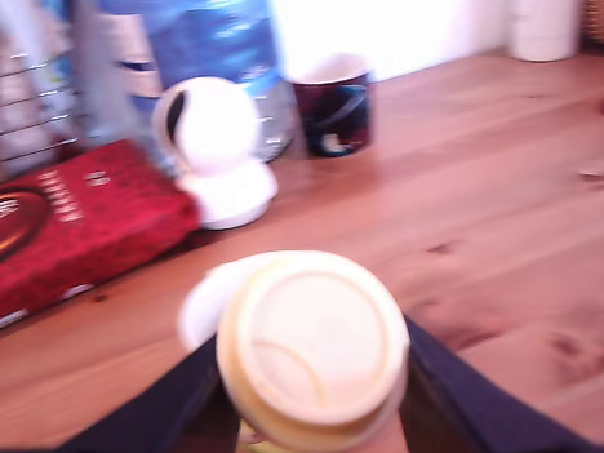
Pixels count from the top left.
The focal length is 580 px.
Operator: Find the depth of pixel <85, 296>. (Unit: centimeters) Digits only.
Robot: 44
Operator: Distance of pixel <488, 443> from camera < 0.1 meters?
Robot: Yes
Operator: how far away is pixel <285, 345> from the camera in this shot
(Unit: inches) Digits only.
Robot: 4
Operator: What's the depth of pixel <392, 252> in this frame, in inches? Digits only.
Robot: 17
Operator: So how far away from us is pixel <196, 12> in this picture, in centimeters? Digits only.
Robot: 46
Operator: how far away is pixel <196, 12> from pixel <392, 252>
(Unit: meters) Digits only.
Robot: 0.25
